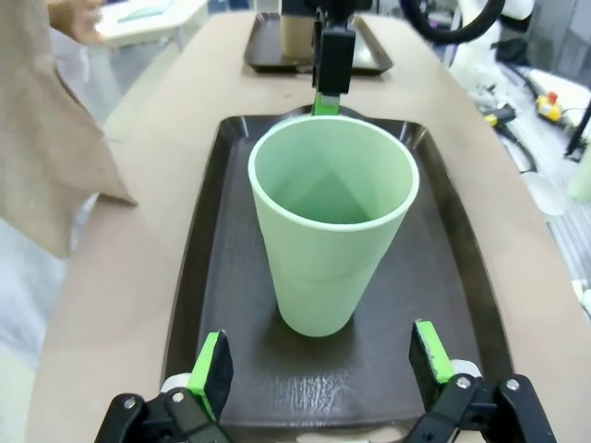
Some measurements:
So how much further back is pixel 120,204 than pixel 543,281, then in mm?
59 mm
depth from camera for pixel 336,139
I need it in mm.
200 mm
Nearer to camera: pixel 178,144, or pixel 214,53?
pixel 178,144
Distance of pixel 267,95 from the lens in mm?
528 mm
